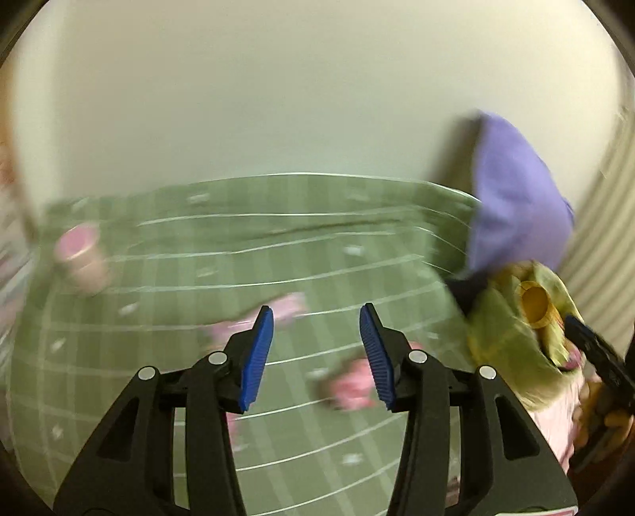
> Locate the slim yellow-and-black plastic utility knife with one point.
No slim yellow-and-black plastic utility knife in this image
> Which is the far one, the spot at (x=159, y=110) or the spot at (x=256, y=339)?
The spot at (x=159, y=110)
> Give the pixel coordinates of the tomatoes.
Can't see any tomatoes
